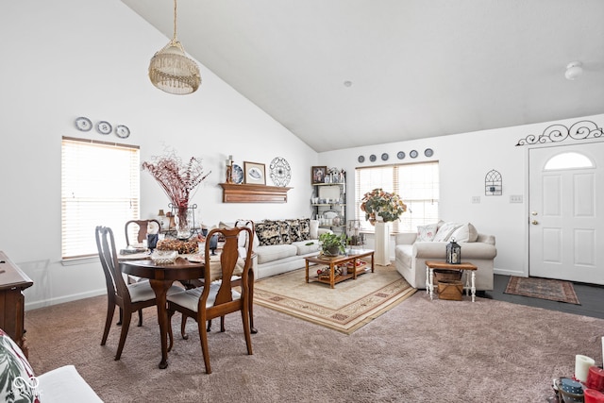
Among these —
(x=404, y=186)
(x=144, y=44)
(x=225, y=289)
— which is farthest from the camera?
(x=404, y=186)

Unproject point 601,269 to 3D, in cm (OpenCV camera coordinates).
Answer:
(422, 96, 445)

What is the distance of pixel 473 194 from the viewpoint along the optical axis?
542 centimetres

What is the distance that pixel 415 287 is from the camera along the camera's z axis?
4.23 meters

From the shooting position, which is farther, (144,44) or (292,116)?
(292,116)

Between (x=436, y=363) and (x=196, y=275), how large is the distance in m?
1.88

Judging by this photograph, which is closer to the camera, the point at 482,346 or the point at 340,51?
the point at 482,346

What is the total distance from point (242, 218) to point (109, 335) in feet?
10.0

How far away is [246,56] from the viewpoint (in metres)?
4.71

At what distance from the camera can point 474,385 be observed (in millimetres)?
2074

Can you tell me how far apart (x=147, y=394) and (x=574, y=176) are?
5857 mm

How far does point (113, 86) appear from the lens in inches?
163

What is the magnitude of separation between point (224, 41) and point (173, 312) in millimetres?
3743

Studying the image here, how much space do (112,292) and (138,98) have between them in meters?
2.89

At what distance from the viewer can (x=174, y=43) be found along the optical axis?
104 inches

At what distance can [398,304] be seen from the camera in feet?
12.0

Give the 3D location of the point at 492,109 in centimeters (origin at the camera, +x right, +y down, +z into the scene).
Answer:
(288, -139, 479)

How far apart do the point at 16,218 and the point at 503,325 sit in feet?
17.1

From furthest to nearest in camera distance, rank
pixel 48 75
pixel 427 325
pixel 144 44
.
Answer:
pixel 144 44 → pixel 48 75 → pixel 427 325

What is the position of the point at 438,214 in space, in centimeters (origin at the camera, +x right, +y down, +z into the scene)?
(252, 24, 583)

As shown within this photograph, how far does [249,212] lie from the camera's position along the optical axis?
586 centimetres

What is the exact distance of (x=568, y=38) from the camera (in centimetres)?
345

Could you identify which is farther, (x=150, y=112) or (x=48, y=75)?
(x=150, y=112)
